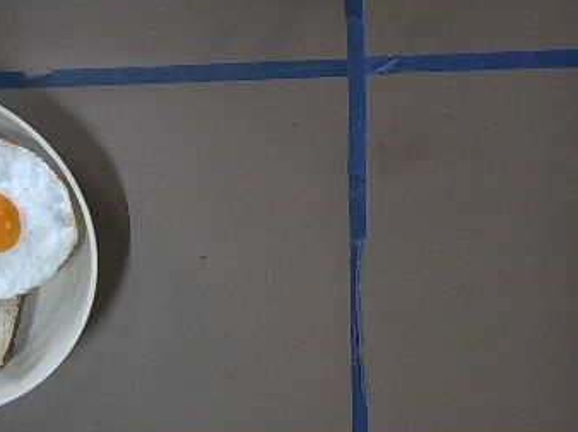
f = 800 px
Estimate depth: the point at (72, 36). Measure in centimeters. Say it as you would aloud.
forty-five centimetres
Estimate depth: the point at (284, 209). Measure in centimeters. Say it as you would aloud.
forty-seven centimetres
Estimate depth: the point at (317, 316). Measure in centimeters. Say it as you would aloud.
forty-nine centimetres
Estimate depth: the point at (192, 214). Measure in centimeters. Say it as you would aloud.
forty-seven centimetres
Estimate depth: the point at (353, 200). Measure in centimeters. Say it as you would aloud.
forty-seven centimetres
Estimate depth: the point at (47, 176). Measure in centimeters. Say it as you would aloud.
forty-five centimetres
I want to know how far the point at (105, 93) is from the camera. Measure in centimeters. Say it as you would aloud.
forty-six centimetres
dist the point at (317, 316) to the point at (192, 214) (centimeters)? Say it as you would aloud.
ten centimetres
